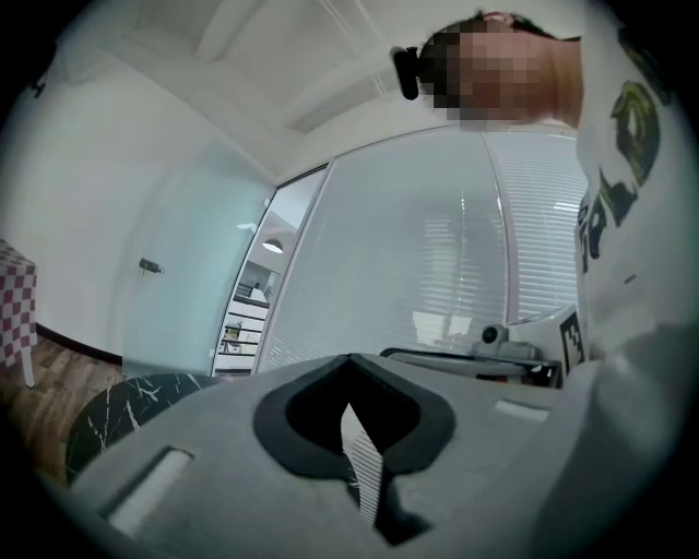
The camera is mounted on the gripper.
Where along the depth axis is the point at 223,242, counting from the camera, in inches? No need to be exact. 55 inches
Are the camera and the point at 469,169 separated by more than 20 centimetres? Yes
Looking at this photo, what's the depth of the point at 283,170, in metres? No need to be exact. 1.82 metres
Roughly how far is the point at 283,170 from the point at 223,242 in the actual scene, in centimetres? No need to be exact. 118 centimetres
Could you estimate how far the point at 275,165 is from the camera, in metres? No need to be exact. 1.74 metres
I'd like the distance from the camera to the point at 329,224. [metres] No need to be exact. 0.96 metres
